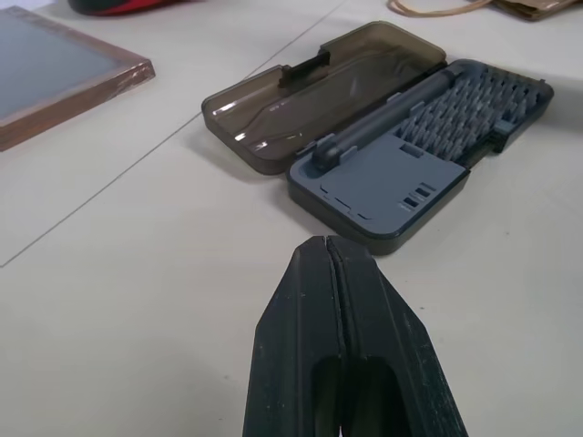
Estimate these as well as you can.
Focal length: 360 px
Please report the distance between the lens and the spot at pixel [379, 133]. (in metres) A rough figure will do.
About 0.24 metres.
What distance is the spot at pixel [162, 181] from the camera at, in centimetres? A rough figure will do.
About 24 centimetres.
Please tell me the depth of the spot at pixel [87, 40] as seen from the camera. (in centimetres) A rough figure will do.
About 37 centimetres.
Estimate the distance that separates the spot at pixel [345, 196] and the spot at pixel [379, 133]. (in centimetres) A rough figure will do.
About 6 centimetres.
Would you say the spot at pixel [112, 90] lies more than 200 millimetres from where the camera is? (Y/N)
Y.
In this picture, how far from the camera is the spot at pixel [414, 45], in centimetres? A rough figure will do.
About 32 centimetres.
